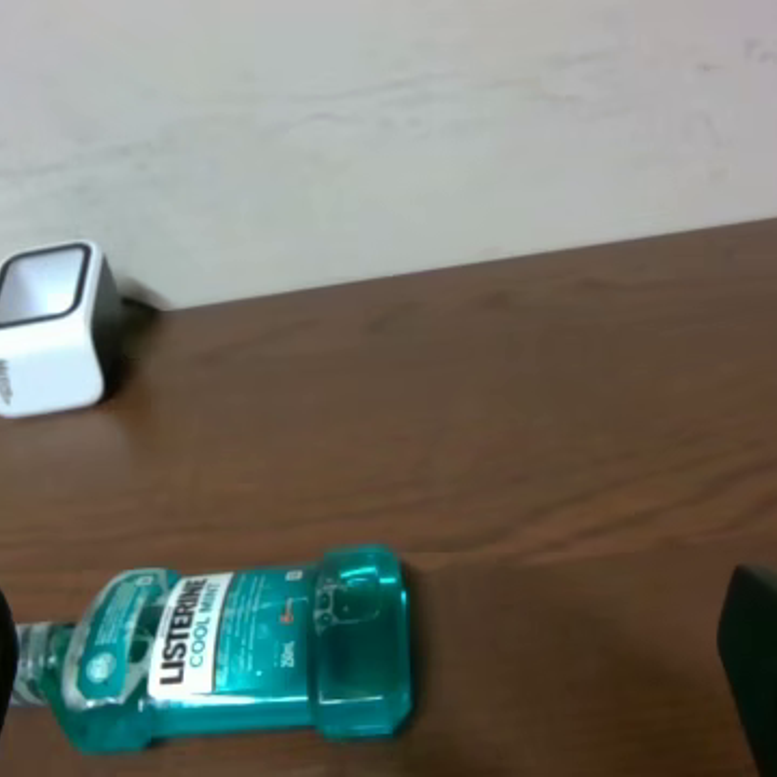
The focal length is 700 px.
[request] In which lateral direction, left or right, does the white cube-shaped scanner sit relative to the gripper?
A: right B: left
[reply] B
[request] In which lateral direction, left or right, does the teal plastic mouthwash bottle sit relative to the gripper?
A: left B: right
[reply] A
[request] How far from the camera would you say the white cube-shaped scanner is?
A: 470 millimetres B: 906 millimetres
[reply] A
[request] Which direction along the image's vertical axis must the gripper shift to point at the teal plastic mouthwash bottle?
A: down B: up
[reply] A
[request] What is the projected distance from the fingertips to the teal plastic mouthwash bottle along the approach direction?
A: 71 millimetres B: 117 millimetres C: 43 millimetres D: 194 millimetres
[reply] B
